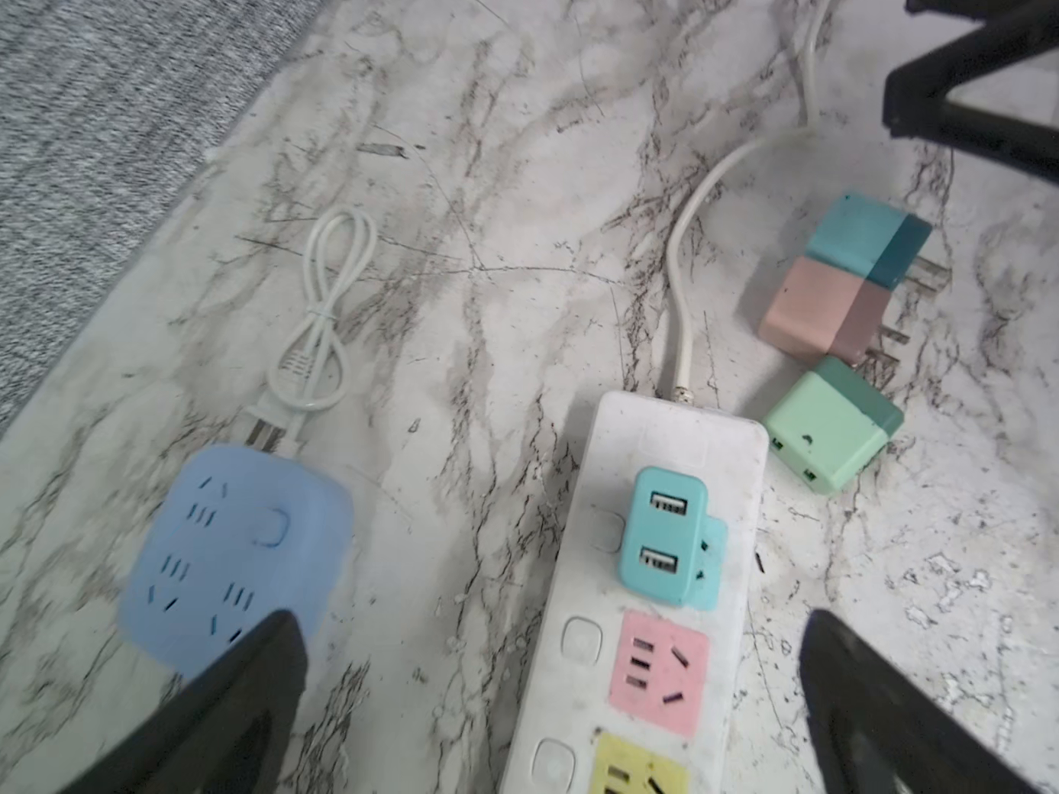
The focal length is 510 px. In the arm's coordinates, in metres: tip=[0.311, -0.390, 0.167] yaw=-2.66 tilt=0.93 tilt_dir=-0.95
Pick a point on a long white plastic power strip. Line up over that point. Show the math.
Long white plastic power strip: at (670, 433)
Going straight down, the gripper lands at: (597, 619)
Offset right in the image ≈ 0.036 m
Offset up in the image ≈ 0.068 m
Image right, in the arm's axes = (cos(yaw), sin(yaw)) = (cos(-2.66), sin(-2.66)) = (-0.886, -0.463)
Image up, in the arm's axes = (-sin(yaw), cos(yaw)) = (0.463, -0.886)
Move = offset right * image right + offset up * image up = 0.036 * (-0.886, -0.463) + 0.068 * (0.463, -0.886) = (0.000, -0.077) m
Target = tip + move = (0.311, -0.390) + (0.000, -0.077) = (0.311, -0.467) m
Length of the move = sqrt(0.000^2 + (-0.077)^2) = 0.077 m
Lined up before the move (within 0.02 m)? 0.077 >= 0.02, so no
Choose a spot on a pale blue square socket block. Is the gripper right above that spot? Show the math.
Pale blue square socket block: at (235, 551)
Going straight down, the gripper lands at: (597, 619)
Offset right in the image ≈ -0.169 m
Offset up in the image ≈ 0.026 m
Image right, in the arm's axes = (cos(yaw), sin(yaw)) = (cos(-2.66), sin(-2.66)) = (-0.886, -0.463)
Image up, in the arm's axes = (-sin(yaw), cos(yaw)) = (0.463, -0.886)
Move = offset right * image right + offset up * image up = -0.169 * (-0.886, -0.463) + 0.026 * (0.463, -0.886) = (0.162, 0.055) m
Target = tip + move = (0.311, -0.390) + (0.162, 0.055) = (0.473, -0.335) m
Length of the move = sqrt(0.162^2 + 0.055^2) = 0.171 m
Lined up (within 0.02 m)? 0.171 >= 0.02, so no
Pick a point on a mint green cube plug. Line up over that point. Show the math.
Mint green cube plug: at (821, 433)
Going straight down, the gripper lands at: (597, 619)
Offset right in the image ≈ 0.099 m
Offset up in the image ≈ 0.066 m
Image right, in the arm's axes = (cos(yaw), sin(yaw)) = (cos(-2.66), sin(-2.66)) = (-0.886, -0.463)
Image up, in the arm's axes = (-sin(yaw), cos(yaw)) = (0.463, -0.886)
Move = offset right * image right + offset up * image up = 0.099 * (-0.886, -0.463) + 0.066 * (0.463, -0.886) = (-0.057, -0.104) m
Target = tip + move = (0.311, -0.390) + (-0.057, -0.104) = (0.254, -0.494) m
Length of the move = sqrt((-0.057)^2 + (-0.104)^2) = 0.119 m
Lined up before the move (within 0.02 m)? 0.119 >= 0.02, so no
